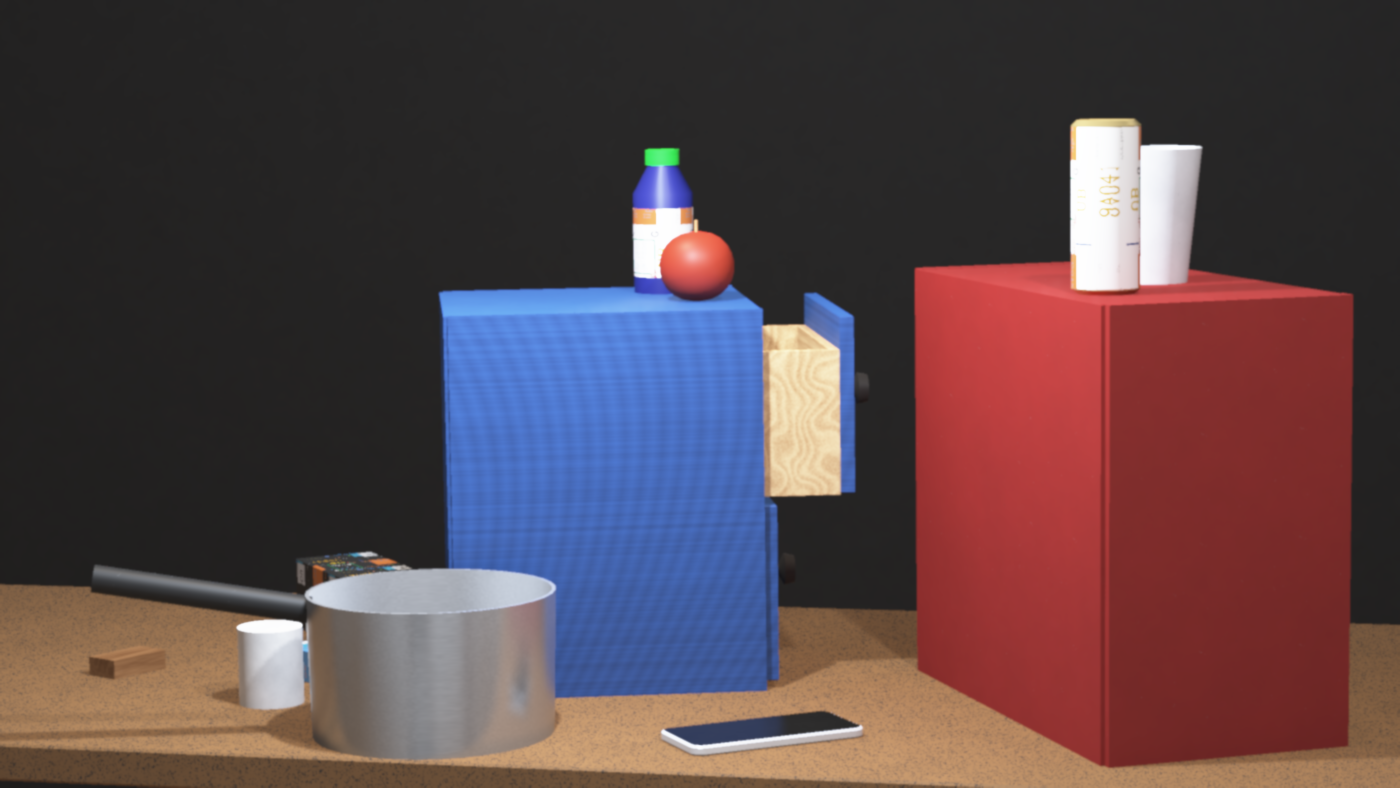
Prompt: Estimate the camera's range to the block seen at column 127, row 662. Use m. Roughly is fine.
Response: Approximately 2.8 metres.

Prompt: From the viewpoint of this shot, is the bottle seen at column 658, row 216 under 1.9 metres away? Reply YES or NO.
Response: NO.

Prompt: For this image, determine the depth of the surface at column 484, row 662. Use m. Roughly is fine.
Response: Approximately 2.4 metres.

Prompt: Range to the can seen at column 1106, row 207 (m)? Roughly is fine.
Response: Approximately 2.4 metres.

